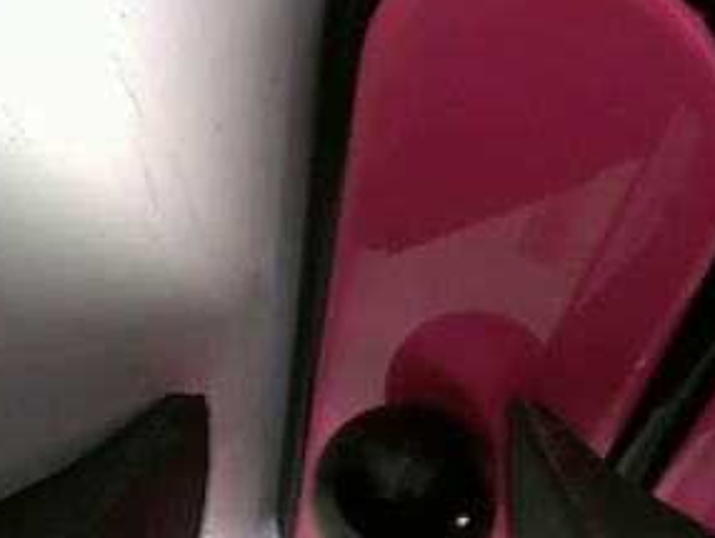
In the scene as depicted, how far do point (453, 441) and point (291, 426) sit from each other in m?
0.057

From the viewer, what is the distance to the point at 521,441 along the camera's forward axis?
124mm

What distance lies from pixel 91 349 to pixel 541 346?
0.193 feet

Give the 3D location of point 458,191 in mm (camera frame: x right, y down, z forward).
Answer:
(13, -10, 123)

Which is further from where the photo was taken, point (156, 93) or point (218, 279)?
point (218, 279)

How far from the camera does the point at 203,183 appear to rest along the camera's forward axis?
124 millimetres

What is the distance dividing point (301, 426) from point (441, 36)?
0.096 metres

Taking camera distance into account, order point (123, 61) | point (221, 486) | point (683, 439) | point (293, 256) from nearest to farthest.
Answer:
1. point (123, 61)
2. point (683, 439)
3. point (293, 256)
4. point (221, 486)

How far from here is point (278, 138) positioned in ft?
0.446

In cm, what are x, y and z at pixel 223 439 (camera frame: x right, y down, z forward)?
(-2.4, 3.0, 17.4)

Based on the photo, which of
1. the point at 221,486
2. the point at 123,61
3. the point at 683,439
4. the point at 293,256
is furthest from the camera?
the point at 221,486

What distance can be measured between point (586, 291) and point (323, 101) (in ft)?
0.148

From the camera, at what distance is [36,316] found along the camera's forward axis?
0.347ft

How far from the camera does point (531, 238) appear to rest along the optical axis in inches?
4.82

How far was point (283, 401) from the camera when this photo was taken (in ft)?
0.634

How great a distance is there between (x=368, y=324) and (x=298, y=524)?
7.7 cm

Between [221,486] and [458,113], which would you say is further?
[221,486]

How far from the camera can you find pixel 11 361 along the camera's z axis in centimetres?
10.6

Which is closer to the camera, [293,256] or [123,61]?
[123,61]

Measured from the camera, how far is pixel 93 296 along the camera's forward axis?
11.4 centimetres

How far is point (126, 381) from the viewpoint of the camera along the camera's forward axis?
0.131 m

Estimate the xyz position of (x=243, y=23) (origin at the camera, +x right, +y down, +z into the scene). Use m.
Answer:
(-0.013, -0.028, 0.114)

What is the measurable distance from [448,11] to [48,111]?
45 millimetres
